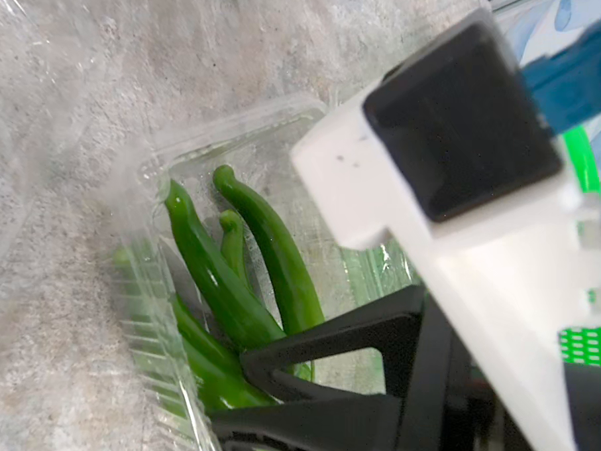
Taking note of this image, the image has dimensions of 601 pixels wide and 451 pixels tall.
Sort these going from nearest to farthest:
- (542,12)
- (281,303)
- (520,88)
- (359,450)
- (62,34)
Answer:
(520,88), (359,450), (62,34), (281,303), (542,12)

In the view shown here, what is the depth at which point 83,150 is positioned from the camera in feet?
0.563

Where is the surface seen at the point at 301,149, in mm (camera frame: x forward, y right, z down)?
(105, -1, -16)

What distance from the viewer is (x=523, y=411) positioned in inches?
4.20

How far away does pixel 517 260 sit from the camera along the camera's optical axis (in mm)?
109

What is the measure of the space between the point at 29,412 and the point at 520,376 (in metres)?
0.150

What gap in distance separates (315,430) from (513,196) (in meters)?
0.079

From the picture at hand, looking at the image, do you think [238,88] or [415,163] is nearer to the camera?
[415,163]

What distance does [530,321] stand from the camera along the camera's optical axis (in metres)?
0.113

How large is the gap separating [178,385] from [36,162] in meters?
0.107

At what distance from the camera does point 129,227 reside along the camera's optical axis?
0.185 metres

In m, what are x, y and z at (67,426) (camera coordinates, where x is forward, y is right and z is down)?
(0.154, -0.088, 0.072)

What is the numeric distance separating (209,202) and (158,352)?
75 millimetres

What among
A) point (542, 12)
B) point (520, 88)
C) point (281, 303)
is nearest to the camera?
point (520, 88)

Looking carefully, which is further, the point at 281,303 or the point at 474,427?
the point at 281,303

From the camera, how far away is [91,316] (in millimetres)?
166

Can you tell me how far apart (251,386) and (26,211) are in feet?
0.375

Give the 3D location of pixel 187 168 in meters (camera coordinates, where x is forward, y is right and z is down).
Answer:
(0.217, -0.058, -0.026)

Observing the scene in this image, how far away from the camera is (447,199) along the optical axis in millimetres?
98

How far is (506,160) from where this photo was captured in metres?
0.093

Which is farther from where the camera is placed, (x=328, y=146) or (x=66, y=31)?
(x=66, y=31)

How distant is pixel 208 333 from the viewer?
191 millimetres

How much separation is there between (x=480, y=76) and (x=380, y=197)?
28 mm
